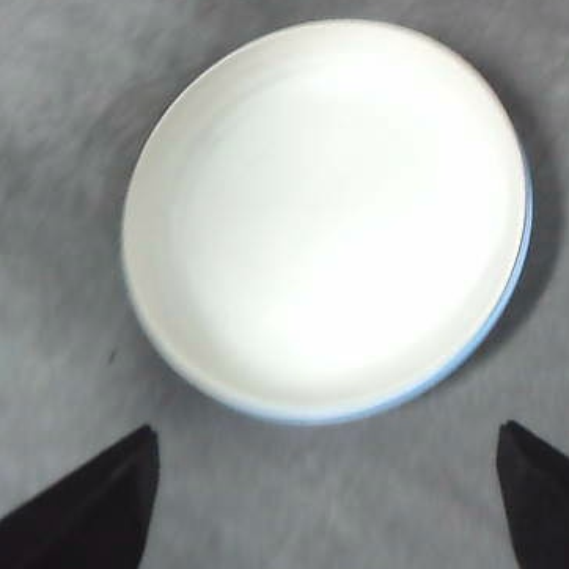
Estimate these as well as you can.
distance gripper fingertips→the blue plate at (x=517, y=272)? Measure in cm.
20.1 cm
how far ahead of the gripper tips is the white plate at (x=326, y=217) along its axis
Measure in cm.
24.9 cm
